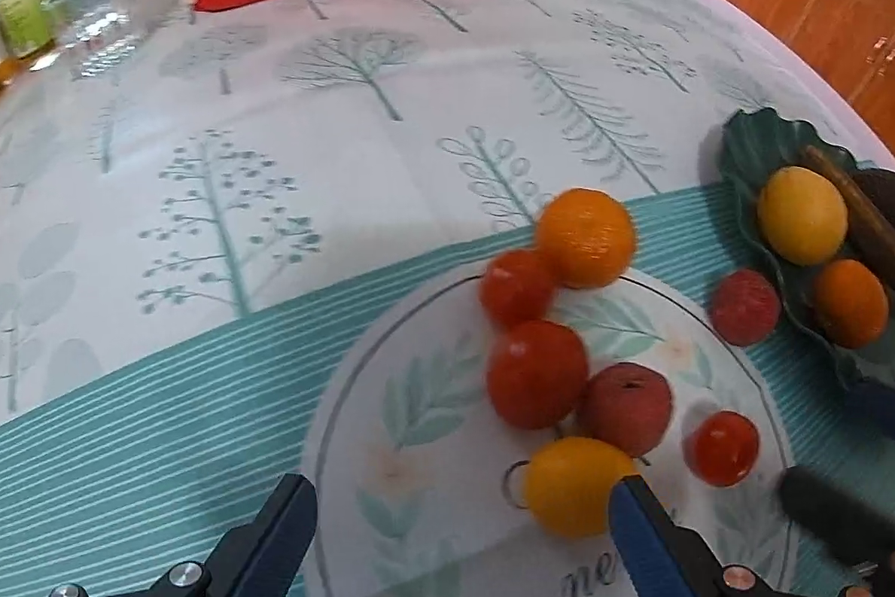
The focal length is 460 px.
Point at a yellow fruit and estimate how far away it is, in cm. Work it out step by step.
Position in the image: (573, 485)
Opposite edges: (541, 527), (593, 439)
Span in the image = √((593 − 541)² + (527 − 439)²) = 102 px
True span ≈ 3.1 cm
Depth = focal length × true span ÷ span in the image = 460 × 3.1 ÷ 102 = 14.0 cm
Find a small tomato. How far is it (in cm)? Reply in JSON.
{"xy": [720, 446], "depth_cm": 14.5}
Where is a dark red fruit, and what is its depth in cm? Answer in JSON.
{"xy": [627, 407], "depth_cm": 14.0}
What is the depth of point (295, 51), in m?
0.245
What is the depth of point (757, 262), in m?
0.211
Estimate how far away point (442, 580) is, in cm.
13.8
